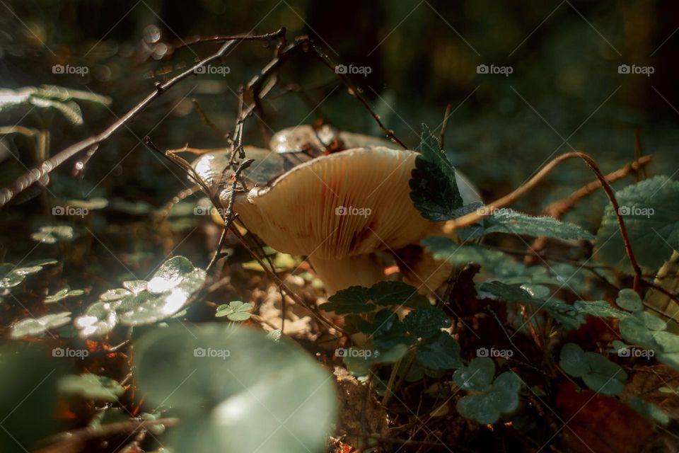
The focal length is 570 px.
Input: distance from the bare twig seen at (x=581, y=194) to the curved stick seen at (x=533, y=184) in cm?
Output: 7.1 centimeters
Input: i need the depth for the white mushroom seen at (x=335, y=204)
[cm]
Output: 20.4 centimeters
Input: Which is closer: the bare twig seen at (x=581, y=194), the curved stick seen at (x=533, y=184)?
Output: the curved stick
